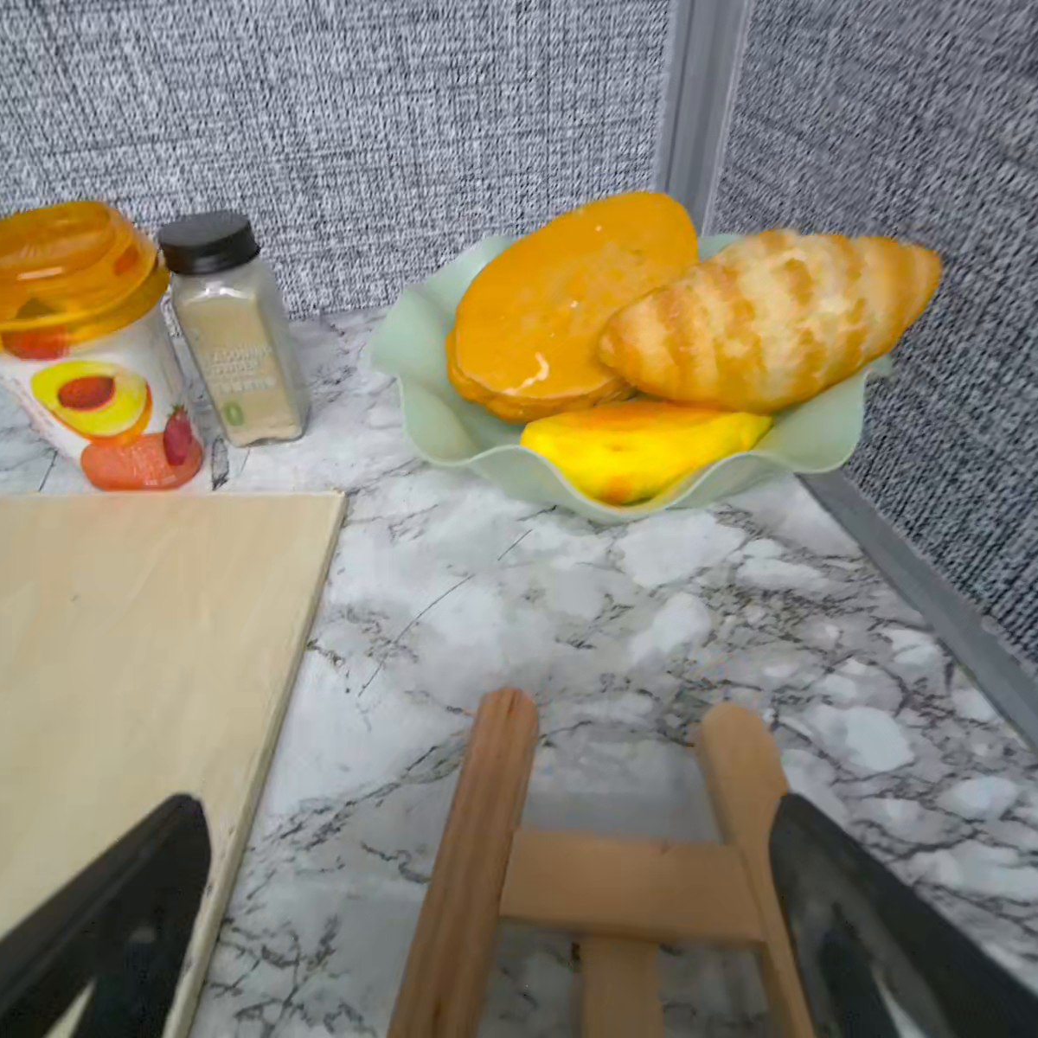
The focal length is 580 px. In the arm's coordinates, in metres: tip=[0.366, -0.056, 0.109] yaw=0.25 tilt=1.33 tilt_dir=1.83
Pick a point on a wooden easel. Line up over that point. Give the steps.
Wooden easel: at (640, 895)
Where the gripper would land: (512, 995)
Offset right in the picture ≈ 0.034 m
Offset up in the picture ≈ 0.013 m
Picture right, in the arm's axes = (cos(yaw), sin(yaw)) = (cos(0.25), sin(0.25)) = (0.969, 0.247)
Picture up, in the arm's axes = (-sin(yaw), cos(yaw)) = (-0.247, 0.969)
Move = offset right × picture right + offset up × picture up = 0.034 × (0.969, 0.247) + 0.013 × (-0.247, 0.969) = (0.030, 0.021) m
Goal = tip + move = (0.366, -0.056) + (0.030, 0.021) = (0.396, -0.035) m
Length of the move = √(0.030² + 0.021²) = 0.037 m
Lined up to begin with (within 0.02 m)? 0.037 ≥ 0.02, so no
